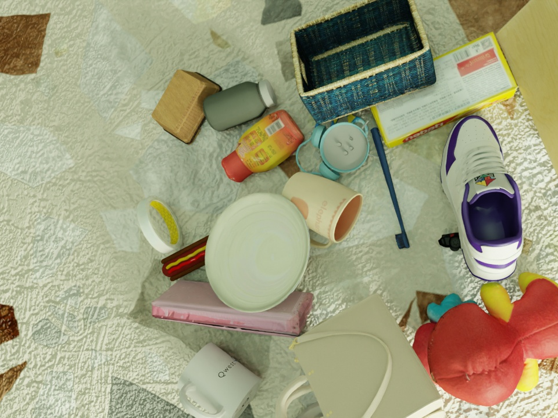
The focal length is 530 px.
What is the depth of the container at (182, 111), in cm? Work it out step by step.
Opposite edges: (201, 74), (169, 133)
True size ≈ 10.9 cm
Apparent size = sqrt((201 - 169)^2 + (133 - 74)^2) = 67 px
Distance = focal length * true size / apparent size = 530 * 10.9 / 67 = 86.2 cm
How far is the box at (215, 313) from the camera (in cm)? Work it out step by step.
Opposite edges: (153, 301), (308, 316)
True size ≈ 23.8 cm
Apparent size = sqrt((308 - 153)^2 + (316 - 301)^2) = 156 px
Distance = focal length * true size / apparent size = 530 * 23.8 / 156 = 80.9 cm
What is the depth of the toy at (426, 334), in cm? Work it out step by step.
Opposite edges: (472, 300), (429, 374)
True size ≈ 12.2 cm
Apparent size = sqrt((472 - 429)^2 + (374 - 300)^2) = 86 px
Distance = focal length * true size / apparent size = 530 * 12.2 / 86 = 75.2 cm
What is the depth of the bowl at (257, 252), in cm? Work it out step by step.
Opposite edges: (257, 192), (257, 312)
True size ≈ 17.8 cm
Apparent size = 312 - 192 = 120 px
Distance = focal length * true size / apparent size = 530 * 17.8 / 120 = 78.6 cm
